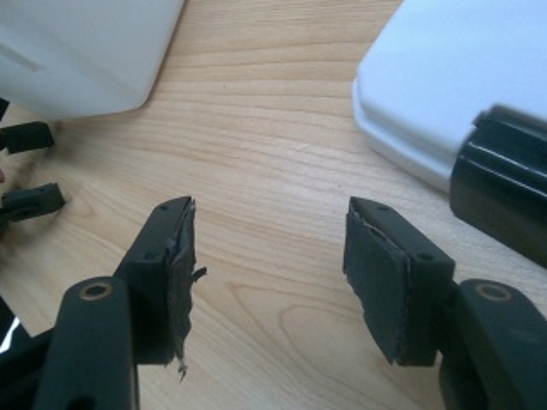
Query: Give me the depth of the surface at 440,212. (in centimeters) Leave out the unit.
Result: 14.1
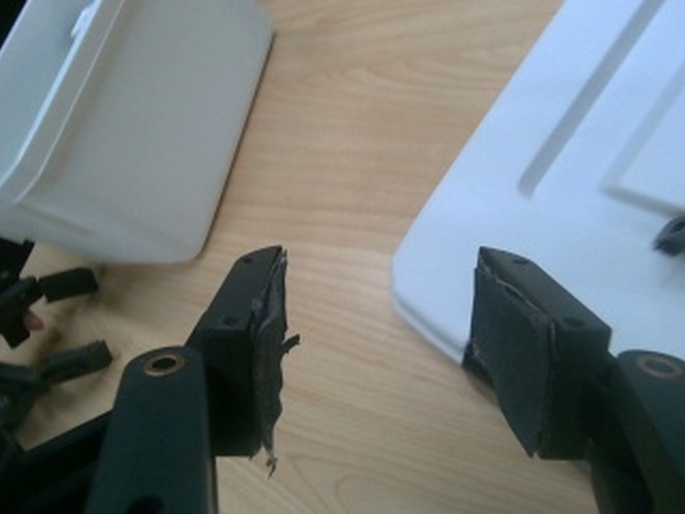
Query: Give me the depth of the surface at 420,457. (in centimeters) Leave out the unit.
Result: 19.3
